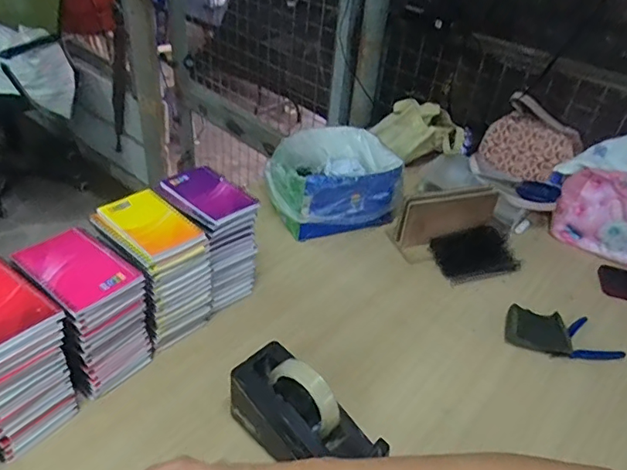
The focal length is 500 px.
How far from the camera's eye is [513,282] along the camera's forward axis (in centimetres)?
96.0

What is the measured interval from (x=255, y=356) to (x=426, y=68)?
1.005 m

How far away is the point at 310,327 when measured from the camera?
2.647 feet

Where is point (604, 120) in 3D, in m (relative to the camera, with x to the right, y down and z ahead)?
(0.673, -0.265, 1.159)

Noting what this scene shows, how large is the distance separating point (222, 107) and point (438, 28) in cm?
105.4

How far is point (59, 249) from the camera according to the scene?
0.624 meters

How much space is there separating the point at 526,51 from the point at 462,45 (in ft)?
0.491

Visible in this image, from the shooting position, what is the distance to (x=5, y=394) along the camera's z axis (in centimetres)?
53.5

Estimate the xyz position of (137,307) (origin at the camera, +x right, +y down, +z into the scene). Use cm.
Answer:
(-22.8, 9.4, 64.9)

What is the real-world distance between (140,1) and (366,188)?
1.666 meters

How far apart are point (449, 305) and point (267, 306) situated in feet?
1.079

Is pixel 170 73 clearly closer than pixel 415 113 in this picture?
No

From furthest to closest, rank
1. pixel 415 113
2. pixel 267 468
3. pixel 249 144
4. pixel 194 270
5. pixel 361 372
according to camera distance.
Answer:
pixel 249 144, pixel 415 113, pixel 361 372, pixel 194 270, pixel 267 468

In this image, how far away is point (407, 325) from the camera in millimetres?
858

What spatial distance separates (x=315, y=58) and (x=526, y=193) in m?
0.795

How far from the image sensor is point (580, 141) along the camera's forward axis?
46.10 inches

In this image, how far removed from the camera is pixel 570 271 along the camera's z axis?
40.25 inches

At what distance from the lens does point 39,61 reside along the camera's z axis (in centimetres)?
241.9

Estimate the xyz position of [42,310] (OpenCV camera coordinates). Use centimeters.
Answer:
(-29.3, 8.1, 54.3)

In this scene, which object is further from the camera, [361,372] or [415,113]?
[415,113]

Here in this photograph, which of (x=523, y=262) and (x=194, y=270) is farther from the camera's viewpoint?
(x=523, y=262)

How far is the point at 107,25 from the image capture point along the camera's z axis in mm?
2535

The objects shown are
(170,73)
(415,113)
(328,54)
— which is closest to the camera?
(415,113)
